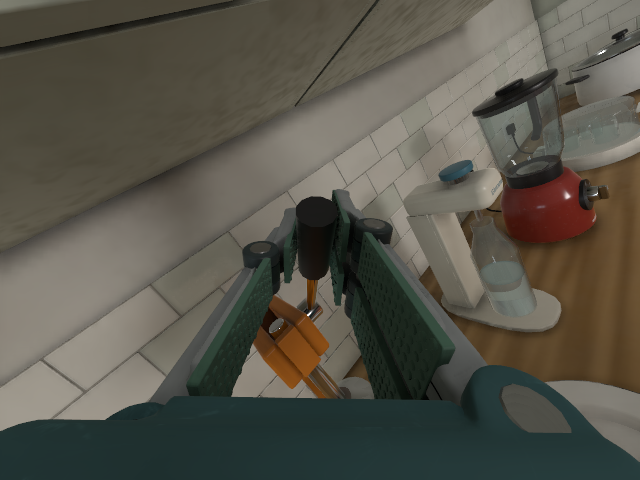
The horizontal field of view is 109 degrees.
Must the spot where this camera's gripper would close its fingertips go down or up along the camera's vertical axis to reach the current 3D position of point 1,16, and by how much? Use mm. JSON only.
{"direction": "up", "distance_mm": 92}

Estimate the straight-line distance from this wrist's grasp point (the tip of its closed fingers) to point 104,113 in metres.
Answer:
0.196

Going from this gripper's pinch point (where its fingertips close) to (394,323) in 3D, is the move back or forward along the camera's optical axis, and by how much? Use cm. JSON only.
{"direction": "back", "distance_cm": 9.7}

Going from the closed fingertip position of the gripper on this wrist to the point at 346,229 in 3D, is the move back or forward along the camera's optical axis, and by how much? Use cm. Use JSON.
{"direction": "back", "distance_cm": 5.1}

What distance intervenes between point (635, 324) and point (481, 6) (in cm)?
99.7

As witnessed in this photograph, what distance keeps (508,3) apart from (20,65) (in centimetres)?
176.3

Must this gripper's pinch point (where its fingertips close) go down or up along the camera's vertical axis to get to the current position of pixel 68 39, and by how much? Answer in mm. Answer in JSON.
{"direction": "up", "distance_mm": 103}

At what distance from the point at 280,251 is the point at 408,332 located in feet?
0.299

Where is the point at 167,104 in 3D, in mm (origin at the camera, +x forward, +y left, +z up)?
(222, 149, 132)

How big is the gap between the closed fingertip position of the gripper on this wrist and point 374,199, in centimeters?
48.7

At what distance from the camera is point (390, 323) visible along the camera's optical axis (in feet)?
0.269

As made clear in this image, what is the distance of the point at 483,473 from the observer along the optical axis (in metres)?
0.033

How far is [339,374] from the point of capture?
55.8 centimetres

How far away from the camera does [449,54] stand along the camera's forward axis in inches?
32.70

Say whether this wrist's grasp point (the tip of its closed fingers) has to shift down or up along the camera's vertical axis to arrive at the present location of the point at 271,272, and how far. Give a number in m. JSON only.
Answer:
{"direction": "down", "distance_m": 0.021}

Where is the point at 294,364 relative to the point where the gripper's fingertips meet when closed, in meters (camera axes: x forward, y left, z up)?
(0.042, 0.021, -0.123)

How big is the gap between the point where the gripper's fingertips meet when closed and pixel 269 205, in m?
0.323

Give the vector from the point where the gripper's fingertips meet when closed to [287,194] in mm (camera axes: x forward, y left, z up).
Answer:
(320, 67, 95)

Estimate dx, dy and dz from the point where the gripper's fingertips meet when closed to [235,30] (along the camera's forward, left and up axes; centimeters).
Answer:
(1.0, 6.5, 16.7)

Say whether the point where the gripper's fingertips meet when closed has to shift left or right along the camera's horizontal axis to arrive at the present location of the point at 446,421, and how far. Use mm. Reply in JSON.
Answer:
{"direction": "right", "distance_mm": 27}
